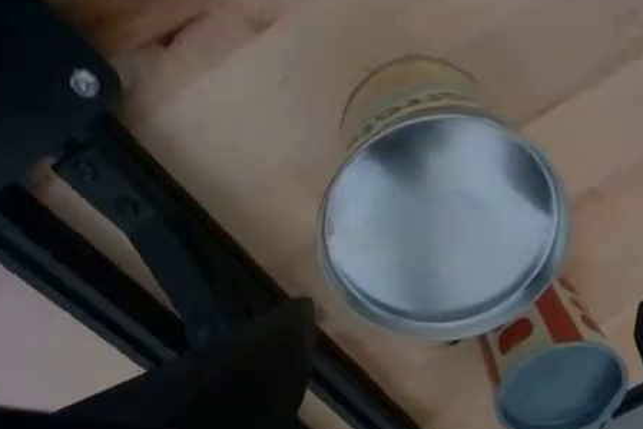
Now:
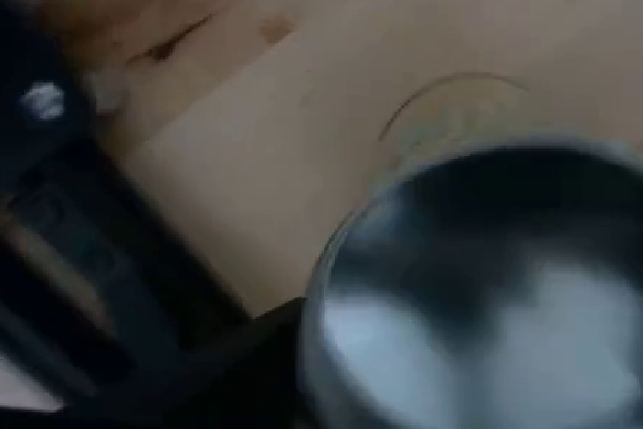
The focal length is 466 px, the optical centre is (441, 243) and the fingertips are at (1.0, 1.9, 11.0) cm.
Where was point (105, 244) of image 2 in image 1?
[133, 195]
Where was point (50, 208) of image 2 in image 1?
[88, 168]
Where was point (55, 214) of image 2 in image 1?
[91, 173]
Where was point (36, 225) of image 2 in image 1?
[76, 181]
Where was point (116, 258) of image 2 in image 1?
[141, 207]
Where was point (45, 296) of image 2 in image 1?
[80, 239]
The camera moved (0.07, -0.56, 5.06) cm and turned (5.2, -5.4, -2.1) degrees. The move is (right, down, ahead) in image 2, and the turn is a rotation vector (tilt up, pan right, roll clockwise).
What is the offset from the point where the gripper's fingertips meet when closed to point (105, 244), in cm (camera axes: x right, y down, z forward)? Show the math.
Same point in image 1: (133, 195)
Lens distortion: small
Corrected for the turn = (133, 195) rotated by (-5.2, 5.4, 2.1) degrees = (195, 229)
Disparity in x = 195 - 105 = 90 px
Pixels from centre = 195 - 441 = -246 px
Depth = (focal length × move right - pixels from centre × move ahead) / disparity = (466 × 0.07 - (-246) × 5.06) / 90 = (32.62 - (-1244.76)) / 90 = 1277.38 / 90 = 14.2 cm
Right of the camera = (x - centre x) × depth / focal length = (105 - 441) × 14.2 / 466 = -10.2 cm
Down from the camera = (y - centre y) × depth / focal length = (244 - 243) × 14.2 / 466 = 0.0 cm
Offset = (right, down, depth) - fingertips = (-10.2, 0.0, 14.2) - (1.0, 1.9, 11.0) = (-11.2, -1.9, 3.2) cm
Would closing now pinch that exact spot? no
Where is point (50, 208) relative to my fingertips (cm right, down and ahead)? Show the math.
Same point in image 1: (88, 168)
Lens distortion: small
Corrected for the turn = (88, 168) rotated by (-5.2, 5.4, 2.1) degrees = (158, 203)
Disparity in x = 158 - 50 = 108 px
Pixels from centre = 158 - 441 = -283 px
Depth = (focal length × move right - pixels from centre × move ahead) / disparity = (466 × 0.07 - (-283) × 5.06) / 108 = (32.62 - (-1431.98)) / 108 = 1464.6 / 108 = 13.6 cm
Right of the camera ≈ -11.6 cm
Down from the camera ≈ -1.0 cm
Offset = (right, down, depth) - fingertips = (-11.6, -1.0, 13.6) - (1.0, 1.9, 11.0) = (-12.6, -2.9, 2.6) cm
Would closing now pinch that exact spot? no
